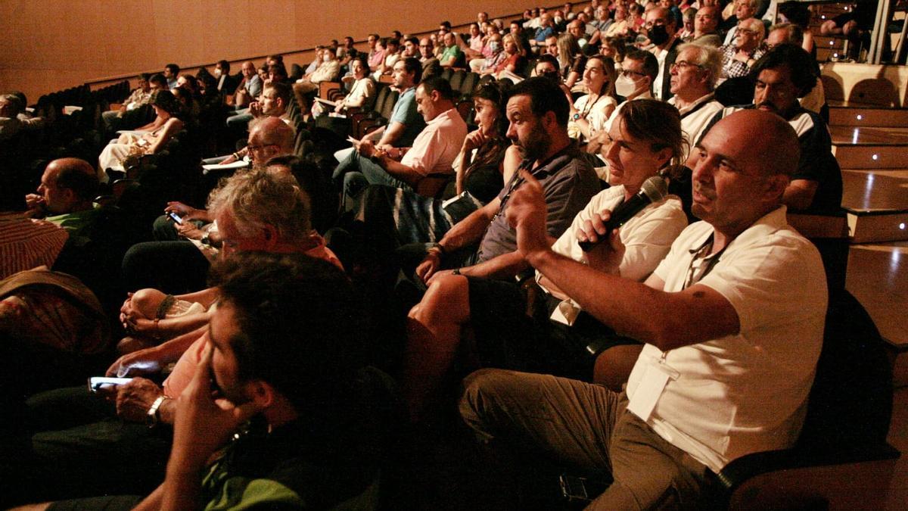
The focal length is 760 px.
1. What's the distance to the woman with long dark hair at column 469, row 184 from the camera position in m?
2.8 m.
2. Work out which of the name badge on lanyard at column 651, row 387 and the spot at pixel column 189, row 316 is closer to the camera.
The name badge on lanyard at column 651, row 387.
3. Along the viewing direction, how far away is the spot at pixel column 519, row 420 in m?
1.5 m.
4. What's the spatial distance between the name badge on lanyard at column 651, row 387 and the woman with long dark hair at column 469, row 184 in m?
1.5 m.
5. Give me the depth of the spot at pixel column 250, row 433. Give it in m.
1.1 m.
